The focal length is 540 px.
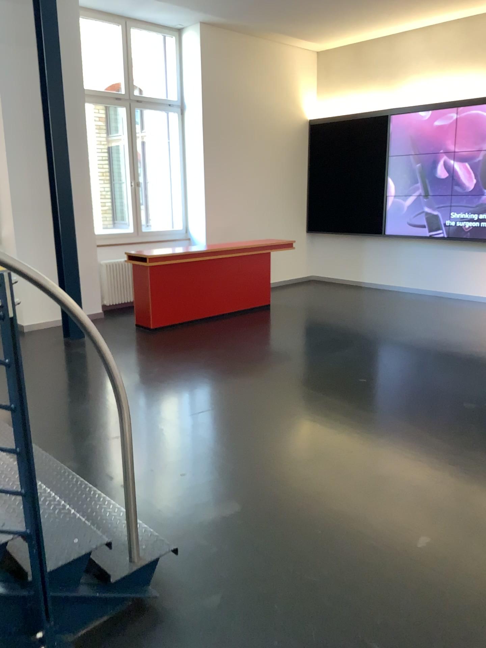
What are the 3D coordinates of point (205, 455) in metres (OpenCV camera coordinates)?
(-0.23, 0.86, 3.33)

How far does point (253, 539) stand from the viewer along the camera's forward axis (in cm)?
250

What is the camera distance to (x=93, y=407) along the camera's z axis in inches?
165

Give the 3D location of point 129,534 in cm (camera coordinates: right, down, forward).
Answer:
(-44, 84, 209)

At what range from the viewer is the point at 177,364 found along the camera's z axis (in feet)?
16.1

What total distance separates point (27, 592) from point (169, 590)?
2.04 feet

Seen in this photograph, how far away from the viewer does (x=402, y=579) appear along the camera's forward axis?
2.24m

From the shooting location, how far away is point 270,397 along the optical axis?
4238 millimetres

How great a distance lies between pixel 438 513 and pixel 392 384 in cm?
186

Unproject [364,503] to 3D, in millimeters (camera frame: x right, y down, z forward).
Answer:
(633, 965, 2791)

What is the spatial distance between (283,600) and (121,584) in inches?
25.1

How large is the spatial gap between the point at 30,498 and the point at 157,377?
2986 mm

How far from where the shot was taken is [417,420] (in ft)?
12.5

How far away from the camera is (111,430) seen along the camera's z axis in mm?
3738

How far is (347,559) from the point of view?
2369mm

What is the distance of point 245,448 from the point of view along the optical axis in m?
3.42

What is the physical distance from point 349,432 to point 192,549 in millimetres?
1540
